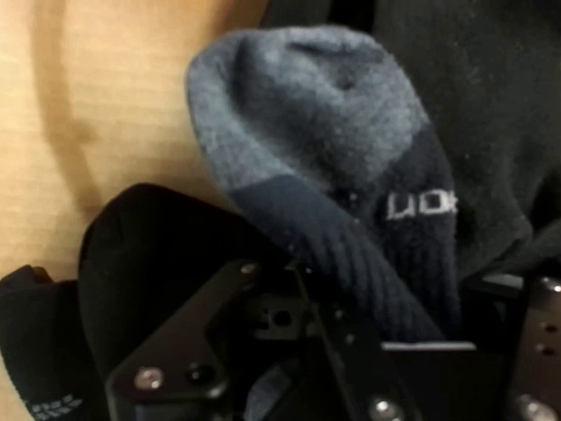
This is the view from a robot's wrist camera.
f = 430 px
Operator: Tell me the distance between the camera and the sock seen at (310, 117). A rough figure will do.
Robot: 12 centimeters.
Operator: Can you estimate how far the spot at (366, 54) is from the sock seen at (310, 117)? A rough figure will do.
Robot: 2 centimeters.
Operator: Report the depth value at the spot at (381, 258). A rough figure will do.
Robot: 11 centimeters.
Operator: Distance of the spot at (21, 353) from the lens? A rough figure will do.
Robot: 16 centimeters.
